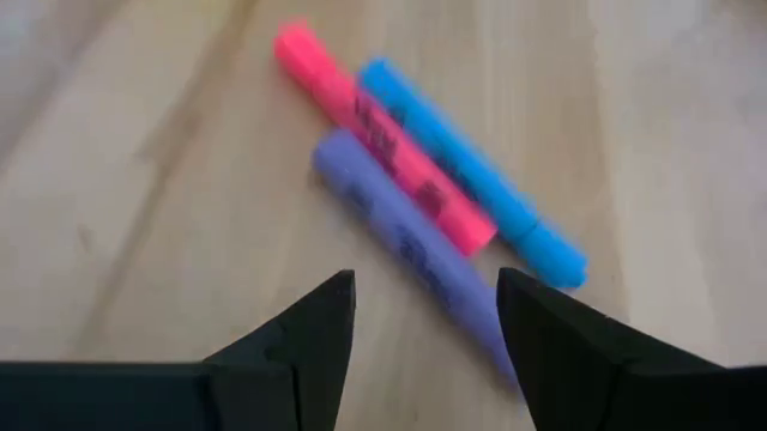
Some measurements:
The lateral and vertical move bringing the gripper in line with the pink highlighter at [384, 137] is 1.1 cm left and 3.2 cm up.
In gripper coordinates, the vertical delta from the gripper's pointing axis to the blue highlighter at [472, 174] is 1.8 cm up.
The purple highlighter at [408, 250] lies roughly 2.5 cm from the fingertips.
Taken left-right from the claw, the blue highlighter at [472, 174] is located 2.4 cm right.
